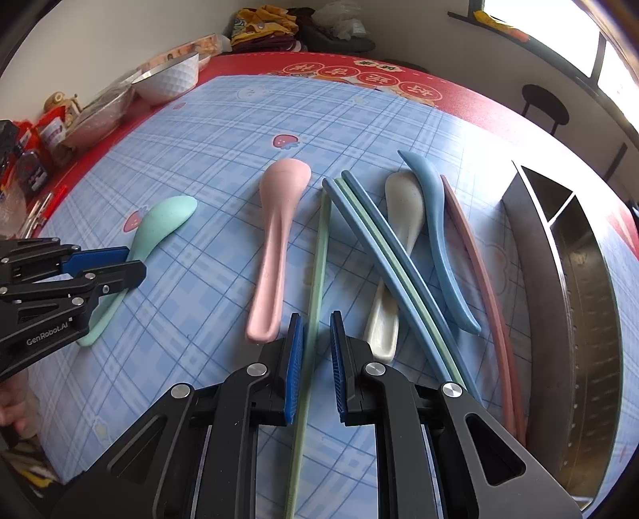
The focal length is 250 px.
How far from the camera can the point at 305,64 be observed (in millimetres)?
362

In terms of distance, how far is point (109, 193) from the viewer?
205 mm

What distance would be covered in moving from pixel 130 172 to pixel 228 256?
0.21 m

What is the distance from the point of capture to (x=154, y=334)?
5.02 inches

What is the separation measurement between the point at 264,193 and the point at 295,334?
3.97 inches

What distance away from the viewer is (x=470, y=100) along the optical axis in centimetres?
29.0

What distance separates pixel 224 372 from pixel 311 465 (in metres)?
0.07

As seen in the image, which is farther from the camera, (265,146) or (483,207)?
(265,146)

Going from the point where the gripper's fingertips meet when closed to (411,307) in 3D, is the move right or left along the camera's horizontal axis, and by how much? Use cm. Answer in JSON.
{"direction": "right", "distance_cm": 4.8}

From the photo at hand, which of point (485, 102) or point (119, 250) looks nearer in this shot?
point (119, 250)

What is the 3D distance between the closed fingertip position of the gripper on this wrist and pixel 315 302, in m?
0.02

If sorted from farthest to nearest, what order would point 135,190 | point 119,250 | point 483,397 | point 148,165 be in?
point 148,165 > point 135,190 > point 119,250 > point 483,397

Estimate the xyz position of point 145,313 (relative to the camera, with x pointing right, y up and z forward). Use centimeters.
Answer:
(-11.3, -3.3, 13.4)

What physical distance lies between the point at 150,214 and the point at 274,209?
0.10 m

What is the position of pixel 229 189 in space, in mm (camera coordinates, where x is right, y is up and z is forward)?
(-69, 61, 184)

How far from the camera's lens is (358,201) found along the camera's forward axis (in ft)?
0.49

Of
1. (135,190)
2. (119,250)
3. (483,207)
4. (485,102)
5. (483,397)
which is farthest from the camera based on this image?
(485,102)

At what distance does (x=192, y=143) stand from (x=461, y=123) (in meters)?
0.33

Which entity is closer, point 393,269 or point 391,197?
point 393,269

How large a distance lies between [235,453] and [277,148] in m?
0.23

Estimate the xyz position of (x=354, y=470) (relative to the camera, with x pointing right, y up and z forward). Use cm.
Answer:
(1.9, -10.1, 8.9)

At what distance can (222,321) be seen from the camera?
0.13m

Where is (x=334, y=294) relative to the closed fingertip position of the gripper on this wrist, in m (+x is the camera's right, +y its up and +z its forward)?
(0.010, 0.020, 0.008)

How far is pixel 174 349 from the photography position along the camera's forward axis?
0.12 meters

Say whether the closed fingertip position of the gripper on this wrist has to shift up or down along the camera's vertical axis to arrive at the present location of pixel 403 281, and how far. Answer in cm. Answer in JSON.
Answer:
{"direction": "up", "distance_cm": 2.8}

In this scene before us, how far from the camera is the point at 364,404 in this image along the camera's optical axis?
2.56 inches

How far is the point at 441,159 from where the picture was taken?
0.642 feet
